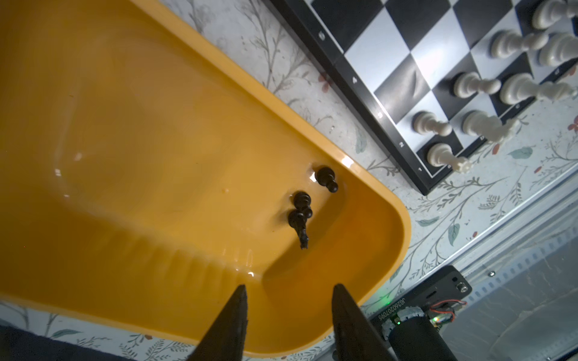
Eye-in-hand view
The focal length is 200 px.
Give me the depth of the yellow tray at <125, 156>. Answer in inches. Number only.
5.7

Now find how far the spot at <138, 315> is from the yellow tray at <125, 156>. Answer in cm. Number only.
10.3

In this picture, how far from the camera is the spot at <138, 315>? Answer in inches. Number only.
5.3

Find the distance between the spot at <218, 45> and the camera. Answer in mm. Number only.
129

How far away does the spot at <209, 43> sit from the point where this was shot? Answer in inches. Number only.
3.0

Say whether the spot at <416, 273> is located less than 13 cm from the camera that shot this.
no

